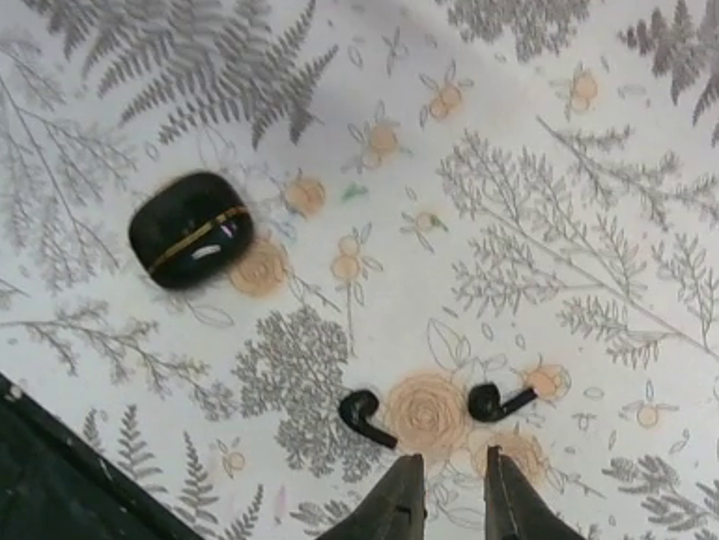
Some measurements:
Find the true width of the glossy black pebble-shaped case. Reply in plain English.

The width of the glossy black pebble-shaped case is 51 mm.

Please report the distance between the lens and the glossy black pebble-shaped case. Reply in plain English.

The camera sees the glossy black pebble-shaped case at a depth of 317 mm.

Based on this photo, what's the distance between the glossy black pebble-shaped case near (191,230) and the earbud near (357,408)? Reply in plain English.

distance from the glossy black pebble-shaped case near (191,230) to the earbud near (357,408) is roughly 105 mm

